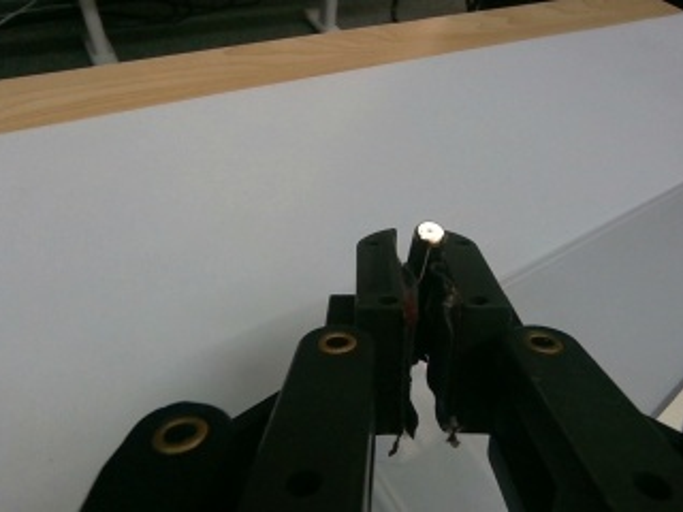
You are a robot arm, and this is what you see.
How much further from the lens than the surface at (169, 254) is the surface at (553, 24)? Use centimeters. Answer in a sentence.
The additional distance from the camera to the surface at (553, 24), beyond the surface at (169, 254), is 23.3 cm.

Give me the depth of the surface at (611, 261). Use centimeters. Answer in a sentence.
Along the camera's viewing axis, the surface at (611, 261) is 18.2 cm out.

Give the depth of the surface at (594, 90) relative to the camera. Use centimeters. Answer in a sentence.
From the lens, the surface at (594, 90) is about 27.9 cm away.

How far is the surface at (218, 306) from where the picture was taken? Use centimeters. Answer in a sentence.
In this image, the depth of the surface at (218, 306) is roughly 15.3 cm.

